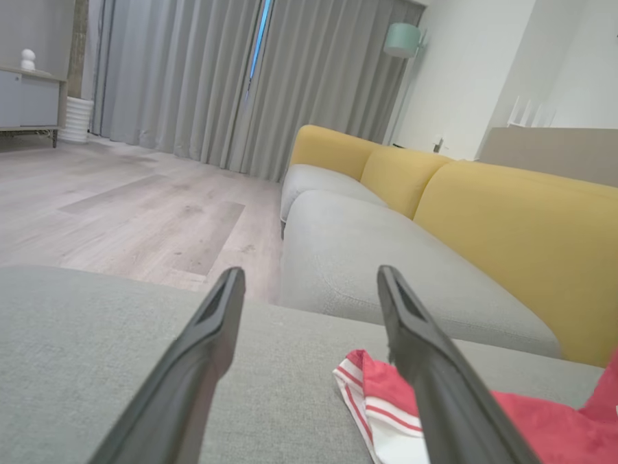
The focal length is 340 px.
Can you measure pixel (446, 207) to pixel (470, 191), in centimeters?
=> 14.7 cm.
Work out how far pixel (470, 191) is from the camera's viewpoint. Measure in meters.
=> 1.300 m.
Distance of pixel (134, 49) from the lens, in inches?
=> 129.9 in.
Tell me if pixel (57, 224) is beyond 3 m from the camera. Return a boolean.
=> False
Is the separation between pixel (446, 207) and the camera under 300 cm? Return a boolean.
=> True
